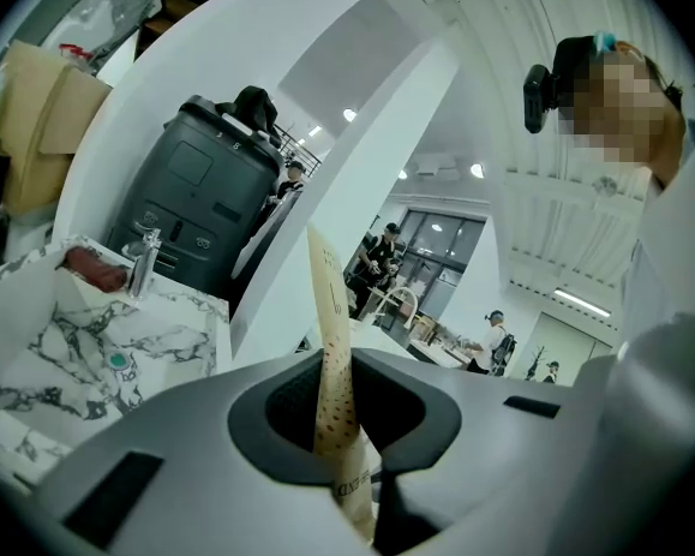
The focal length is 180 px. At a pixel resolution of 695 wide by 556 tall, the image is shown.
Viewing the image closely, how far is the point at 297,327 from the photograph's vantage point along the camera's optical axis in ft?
2.050

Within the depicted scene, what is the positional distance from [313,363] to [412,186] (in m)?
6.462

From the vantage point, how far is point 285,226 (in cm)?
64.2

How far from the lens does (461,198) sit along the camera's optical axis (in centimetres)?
443.0

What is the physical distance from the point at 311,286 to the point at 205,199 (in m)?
0.536

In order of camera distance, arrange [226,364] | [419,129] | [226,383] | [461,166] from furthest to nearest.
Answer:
[461,166] → [419,129] → [226,364] → [226,383]

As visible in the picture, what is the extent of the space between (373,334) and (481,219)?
5.421 meters

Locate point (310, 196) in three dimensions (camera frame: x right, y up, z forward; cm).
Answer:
(-12.7, 28.3, 58.0)

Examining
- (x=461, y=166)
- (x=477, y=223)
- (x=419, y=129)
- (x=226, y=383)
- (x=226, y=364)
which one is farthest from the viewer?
(x=477, y=223)

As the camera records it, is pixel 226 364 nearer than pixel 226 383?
No

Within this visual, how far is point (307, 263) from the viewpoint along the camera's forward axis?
0.554 m

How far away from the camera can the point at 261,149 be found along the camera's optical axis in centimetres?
57.4

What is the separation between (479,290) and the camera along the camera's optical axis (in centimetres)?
438.8

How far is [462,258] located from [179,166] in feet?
19.825

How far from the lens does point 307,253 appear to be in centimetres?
54.2

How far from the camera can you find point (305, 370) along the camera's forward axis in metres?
0.086

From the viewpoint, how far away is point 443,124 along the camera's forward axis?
2.792m

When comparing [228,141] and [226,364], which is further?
[228,141]

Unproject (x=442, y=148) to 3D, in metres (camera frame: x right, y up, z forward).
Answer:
(2.332, 3.043, 3.475)

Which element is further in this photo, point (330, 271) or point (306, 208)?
point (306, 208)

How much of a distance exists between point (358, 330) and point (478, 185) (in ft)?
17.449

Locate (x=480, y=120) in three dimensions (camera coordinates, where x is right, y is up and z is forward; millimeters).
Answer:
(1176, 1306, 1031)

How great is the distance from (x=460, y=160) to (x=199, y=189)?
5.143 meters
